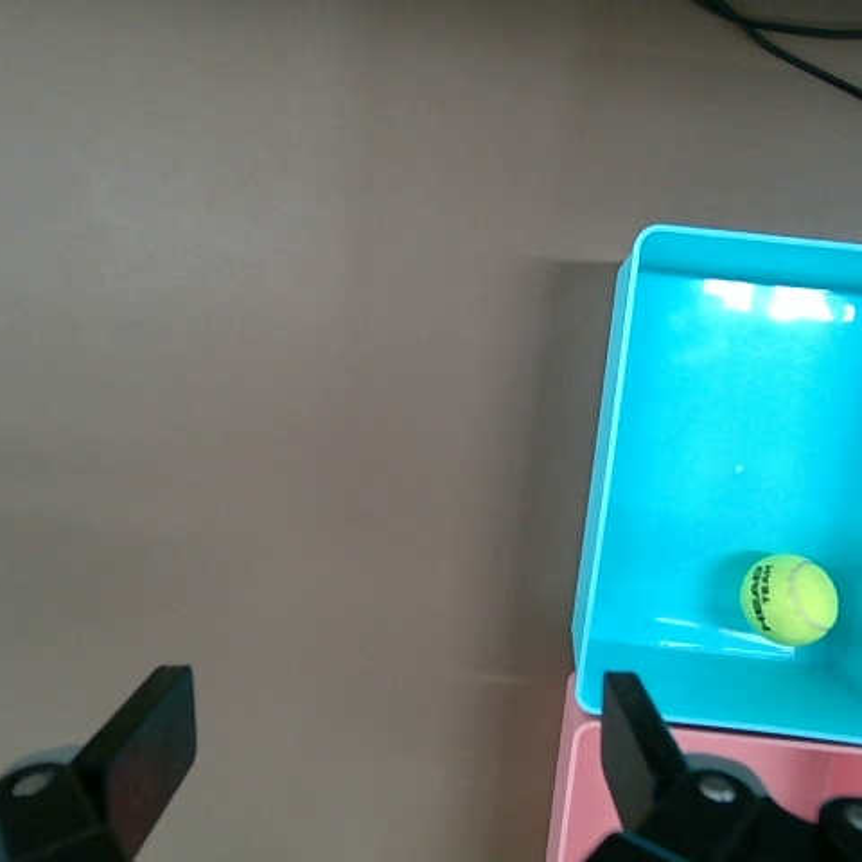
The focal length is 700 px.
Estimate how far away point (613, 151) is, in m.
0.517
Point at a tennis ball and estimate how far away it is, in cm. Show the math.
Position in the image: (787, 591)
Endpoints: (789, 555), (789, 645)
Size in pixels = 645 - 555 = 90 px
True size ≈ 6.3 cm
Distance from the camera = focal length · true size / size in pixels = 700 · 6.3 / 90 = 49.0 cm
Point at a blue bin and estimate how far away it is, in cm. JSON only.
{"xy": [801, 403], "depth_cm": 52.4}
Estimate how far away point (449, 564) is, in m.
0.557
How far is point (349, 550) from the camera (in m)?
0.560
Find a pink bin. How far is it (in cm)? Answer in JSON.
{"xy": [801, 773], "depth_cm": 55.9}
